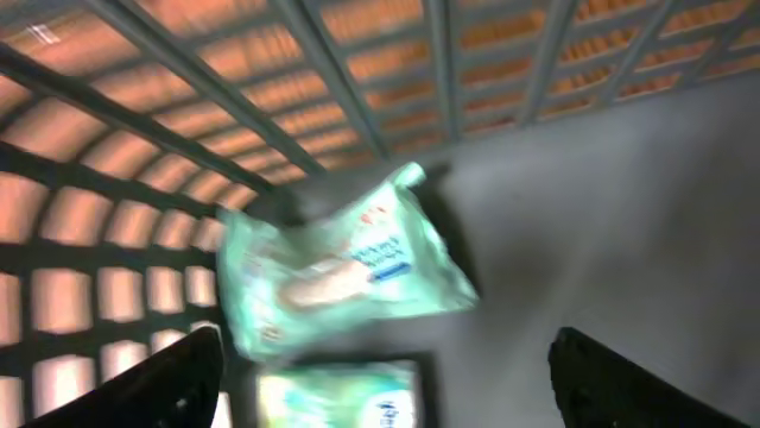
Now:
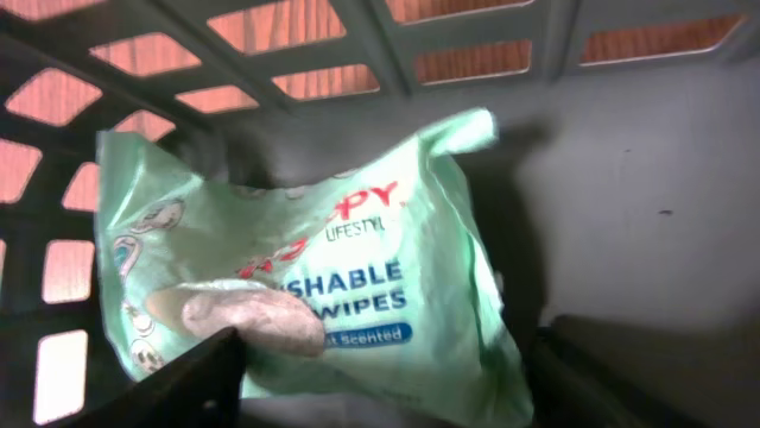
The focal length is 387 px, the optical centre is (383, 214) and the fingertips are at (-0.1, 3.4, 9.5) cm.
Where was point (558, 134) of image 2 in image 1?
[457, 169]
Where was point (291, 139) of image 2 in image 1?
[318, 192]
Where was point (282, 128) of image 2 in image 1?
[311, 186]
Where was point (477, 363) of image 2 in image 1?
[441, 276]
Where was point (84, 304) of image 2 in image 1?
[210, 308]
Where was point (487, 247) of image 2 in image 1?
[433, 224]
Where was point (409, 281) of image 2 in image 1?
[402, 243]
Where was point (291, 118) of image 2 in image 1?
[318, 180]
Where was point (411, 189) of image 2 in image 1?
[395, 204]
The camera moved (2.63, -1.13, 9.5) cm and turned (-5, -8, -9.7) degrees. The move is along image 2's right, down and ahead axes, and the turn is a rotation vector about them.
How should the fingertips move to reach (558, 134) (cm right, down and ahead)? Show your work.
Match in image 1: (457, 169)
Lens distortion: small
With the camera's turn undone = (457, 169) rotated by (5, 8, 9.7) degrees = (526, 151)
Disparity in x = 526 − 558 = -32 px
Pixels from centre = 526 − 383 = 143 px
Depth = (focal length × move right − pixels from centre × move ahead) / disparity = (387 × 2.63 − 143 × 9.5) / (-32) = (1017.81 − 1358.5) / (-32) = -340.69 / (-32) = 10.6 cm
Right of the camera = (x − centre x) × depth / focal length = (558 − 383) × 10.6 / 387 = 4.8 cm
Down from the camera = (y − centre y) × depth / focal length = (134 − 214) × 10.6 / 387 = -2.2 cm
Offset = (right, down, depth) − fingertips = (4.8, -2.2, 10.6) − (-0.1, 3.4, 9.5) = (4.9, -5.6, 1.1) cm
Between the fingers? no
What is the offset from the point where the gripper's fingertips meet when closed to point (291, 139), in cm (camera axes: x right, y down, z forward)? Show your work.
Match in image 1: (318, 192)
Lens distortion: small
With the camera's turn undone = (318, 192) rotated by (5, 8, 9.7) degrees = (380, 152)
Disparity in x = 380 − 291 = 89 px
Pixels from centre = 380 − 383 = -3 px
Depth = (focal length × move right − pixels from centre × move ahead) / disparity = (387 × 2.63 − (-3) × 9.5) / 89 = (1017.81 − (-28.5)) / 89 = 1046.31 / 89 = 11.8 cm
Right of the camera = (x − centre x) × depth / focal length = (291 − 383) × 11.8 / 387 = -2.8 cm
Down from the camera = (y − centre y) × depth / focal length = (139 − 214) × 11.8 / 387 = -2.3 cm
Offset = (right, down, depth) − fingertips = (-2.8, -2.3, 11.8) − (-0.1, 3.4, 9.5) = (-2.7, -5.7, 2.3) cm
Between the fingers? no
